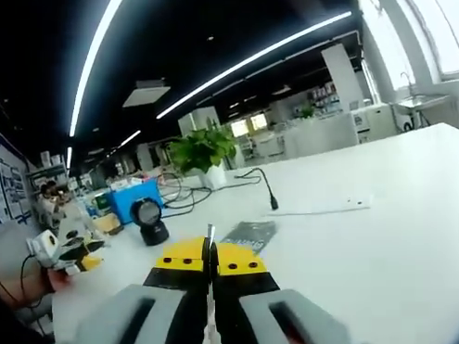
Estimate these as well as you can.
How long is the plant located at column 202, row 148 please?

31.5 cm

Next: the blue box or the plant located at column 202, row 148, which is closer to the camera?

the blue box

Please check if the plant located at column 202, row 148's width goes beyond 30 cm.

no

